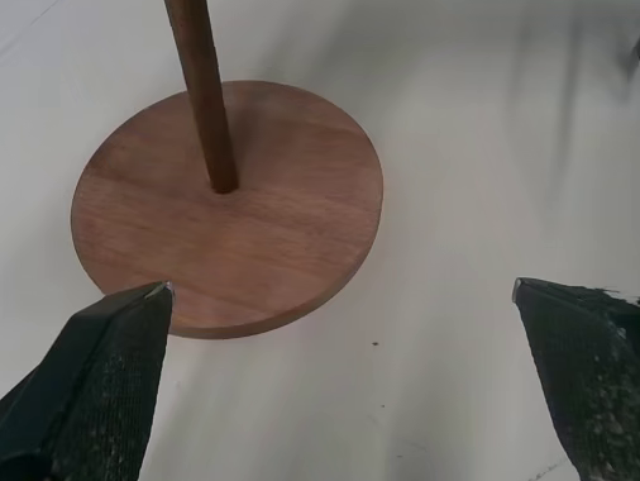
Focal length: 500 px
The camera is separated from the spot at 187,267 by 0.204 meters.
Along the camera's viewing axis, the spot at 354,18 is 0.306 meters out.
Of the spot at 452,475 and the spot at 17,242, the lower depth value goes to the spot at 452,475.
